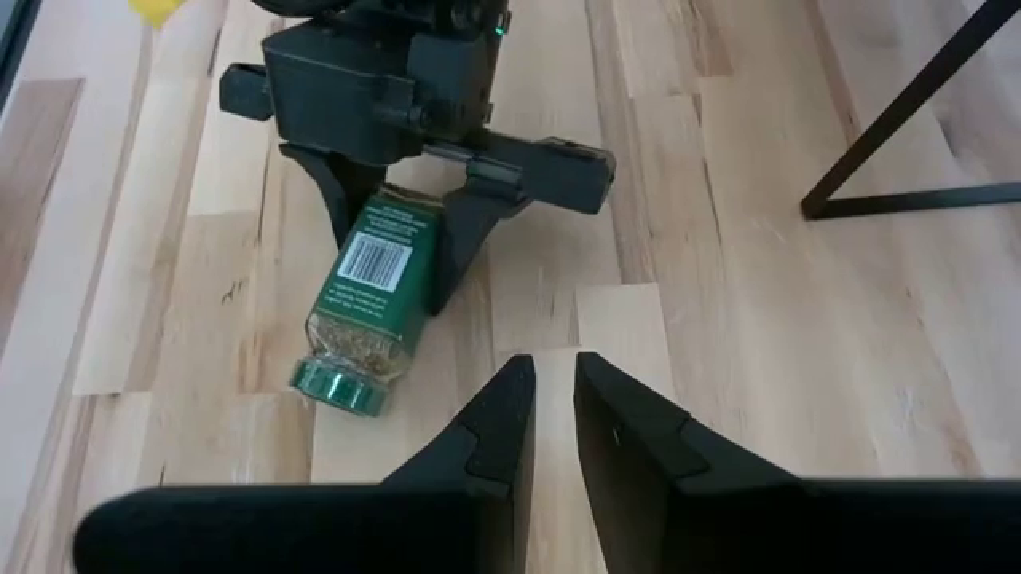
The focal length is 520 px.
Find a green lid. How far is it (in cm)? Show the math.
Location: (331, 383)
Endpoints: (296, 371), (383, 403)
Size in pixels = sqrt((383 - 296)^2 + (403 - 371)^2) = 93 px
True size: about 4.1 cm
Distance = focal length * true size / size in pixels = 520 * 4.1 / 93 = 22.9 cm
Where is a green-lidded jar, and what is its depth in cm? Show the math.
Location: (370, 311)
Endpoints: (337, 405), (411, 191)
Size in pixels = sqrt((411 - 337)^2 + (405 - 191)^2) = 226 px
True size: about 10.6 cm
Distance = focal length * true size / size in pixels = 520 * 10.6 / 226 = 24.4 cm
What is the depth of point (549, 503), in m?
0.239
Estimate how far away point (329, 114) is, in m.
0.202
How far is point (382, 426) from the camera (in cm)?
25.6
